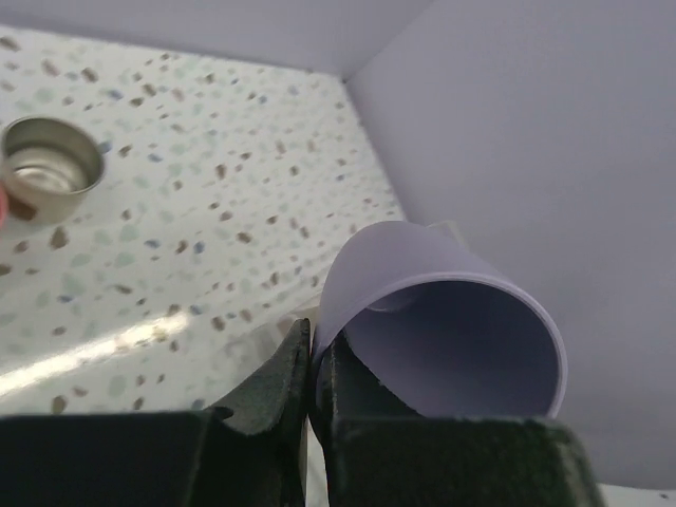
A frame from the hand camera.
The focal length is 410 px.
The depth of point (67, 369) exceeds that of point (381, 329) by 0.176 metres.
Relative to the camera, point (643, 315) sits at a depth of 0.666 metres.
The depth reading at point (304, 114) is 0.762 metres.
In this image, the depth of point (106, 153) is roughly 0.477 metres.
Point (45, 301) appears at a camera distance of 0.387 metres.
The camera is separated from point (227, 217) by 0.563 metres.
